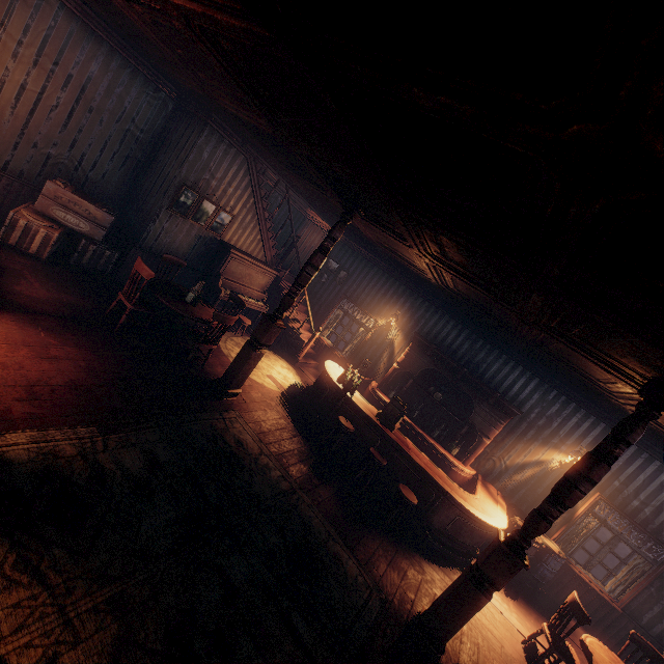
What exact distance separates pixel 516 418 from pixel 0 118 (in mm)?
11817

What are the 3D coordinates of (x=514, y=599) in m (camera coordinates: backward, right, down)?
(-6.28, 3.44, 5.05)

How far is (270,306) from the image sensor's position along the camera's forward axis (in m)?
10.3

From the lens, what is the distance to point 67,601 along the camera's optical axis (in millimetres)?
2326

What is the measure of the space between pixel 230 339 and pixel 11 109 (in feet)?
18.1

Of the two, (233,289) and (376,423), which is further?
(233,289)

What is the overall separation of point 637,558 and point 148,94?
542 inches

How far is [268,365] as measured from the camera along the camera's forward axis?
8.36 m

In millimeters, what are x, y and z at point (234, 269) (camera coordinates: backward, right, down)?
(-8531, -2493, -1613)

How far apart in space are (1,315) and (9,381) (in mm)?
1278

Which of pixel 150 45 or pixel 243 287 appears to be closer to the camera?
pixel 150 45

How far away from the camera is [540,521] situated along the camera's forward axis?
3660 mm

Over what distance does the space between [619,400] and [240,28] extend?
6.73 m

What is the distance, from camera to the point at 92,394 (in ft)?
13.4

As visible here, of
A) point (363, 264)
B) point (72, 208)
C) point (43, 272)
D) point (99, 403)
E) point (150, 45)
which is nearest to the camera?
point (99, 403)

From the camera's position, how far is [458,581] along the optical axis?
400 centimetres

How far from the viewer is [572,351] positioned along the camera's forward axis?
4379mm

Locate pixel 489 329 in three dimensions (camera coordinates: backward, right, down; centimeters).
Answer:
(-782, 370, -6)

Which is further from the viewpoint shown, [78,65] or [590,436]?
[590,436]

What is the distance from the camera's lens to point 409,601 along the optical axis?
14.7 feet

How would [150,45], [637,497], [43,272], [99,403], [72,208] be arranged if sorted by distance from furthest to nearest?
1. [637,497]
2. [72,208]
3. [43,272]
4. [150,45]
5. [99,403]

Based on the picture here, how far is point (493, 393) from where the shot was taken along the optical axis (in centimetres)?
803

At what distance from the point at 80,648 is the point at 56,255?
21.7ft
